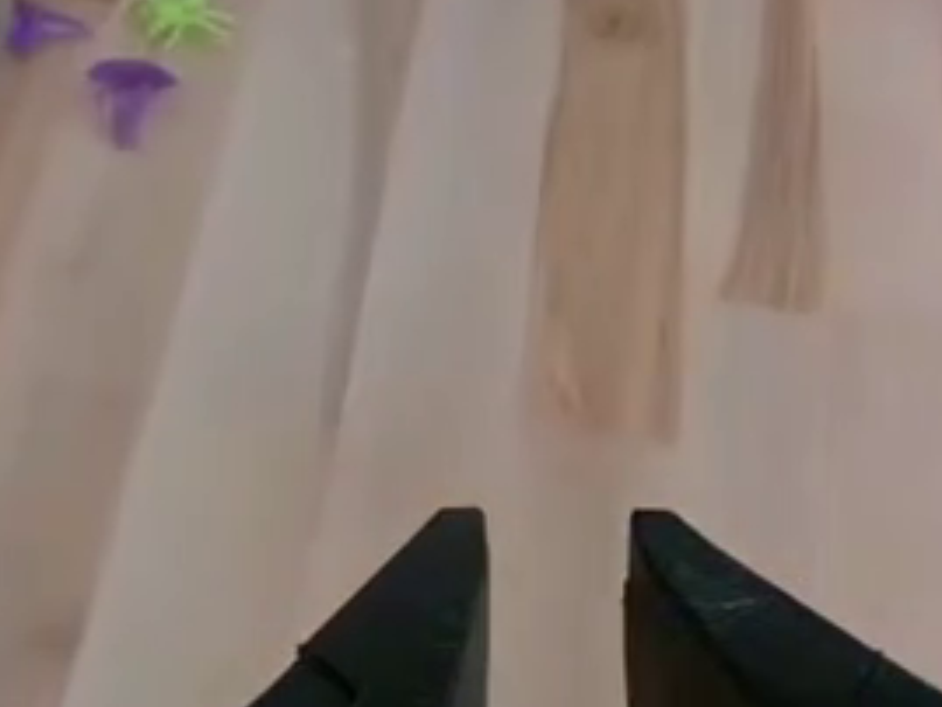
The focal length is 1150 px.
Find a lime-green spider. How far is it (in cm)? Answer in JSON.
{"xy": [176, 15], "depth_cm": 34.1}
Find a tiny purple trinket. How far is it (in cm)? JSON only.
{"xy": [131, 78], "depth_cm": 32.7}
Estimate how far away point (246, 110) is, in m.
0.328
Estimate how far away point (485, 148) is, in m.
0.334
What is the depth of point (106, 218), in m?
0.302
